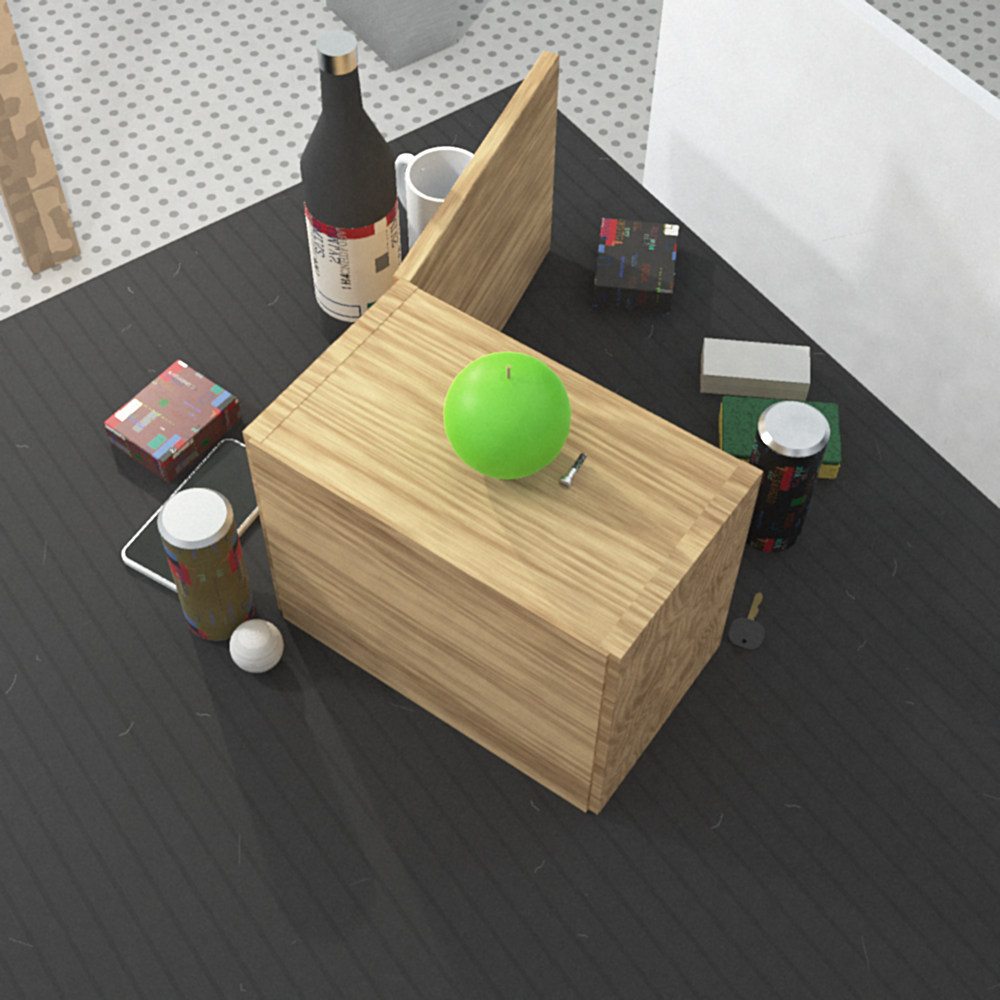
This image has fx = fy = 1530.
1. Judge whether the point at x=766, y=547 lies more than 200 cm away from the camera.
no
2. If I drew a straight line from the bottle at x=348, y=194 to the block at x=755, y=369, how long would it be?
about 38 cm
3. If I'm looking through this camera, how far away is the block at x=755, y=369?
about 131 cm
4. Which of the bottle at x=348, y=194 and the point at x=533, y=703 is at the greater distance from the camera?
the bottle at x=348, y=194
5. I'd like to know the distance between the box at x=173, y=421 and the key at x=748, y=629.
about 50 cm
